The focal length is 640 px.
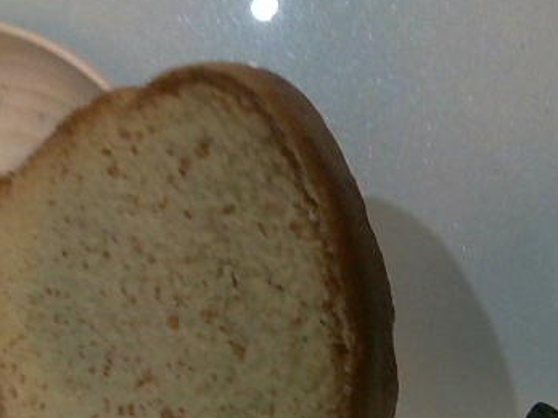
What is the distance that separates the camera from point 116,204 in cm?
15.5

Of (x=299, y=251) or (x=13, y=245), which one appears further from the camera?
(x=13, y=245)

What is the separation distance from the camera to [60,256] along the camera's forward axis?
0.17 meters

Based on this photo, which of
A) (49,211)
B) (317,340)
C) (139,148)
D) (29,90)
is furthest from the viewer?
(29,90)

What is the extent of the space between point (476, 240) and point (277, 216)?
7.9 centimetres

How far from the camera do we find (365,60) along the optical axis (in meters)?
0.20

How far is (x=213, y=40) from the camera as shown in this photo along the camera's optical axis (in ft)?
0.70

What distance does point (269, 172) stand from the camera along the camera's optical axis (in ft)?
0.41

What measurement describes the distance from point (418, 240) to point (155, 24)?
113 millimetres

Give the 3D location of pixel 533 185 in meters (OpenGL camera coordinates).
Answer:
(0.067, 0.006, -0.180)

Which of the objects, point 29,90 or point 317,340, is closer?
point 317,340

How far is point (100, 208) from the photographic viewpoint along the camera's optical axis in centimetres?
15.9

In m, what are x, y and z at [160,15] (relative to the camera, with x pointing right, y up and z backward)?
(-0.040, 0.065, -0.220)

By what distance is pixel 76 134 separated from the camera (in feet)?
0.54

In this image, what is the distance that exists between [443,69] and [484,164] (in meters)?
0.03

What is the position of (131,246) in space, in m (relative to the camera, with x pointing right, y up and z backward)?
(-0.036, -0.009, -0.152)

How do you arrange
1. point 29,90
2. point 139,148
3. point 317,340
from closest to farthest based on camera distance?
point 317,340 → point 139,148 → point 29,90

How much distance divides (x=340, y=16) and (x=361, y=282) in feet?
0.35

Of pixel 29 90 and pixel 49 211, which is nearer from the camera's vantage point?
pixel 49 211

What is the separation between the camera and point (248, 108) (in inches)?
5.10

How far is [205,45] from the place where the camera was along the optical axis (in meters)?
0.21
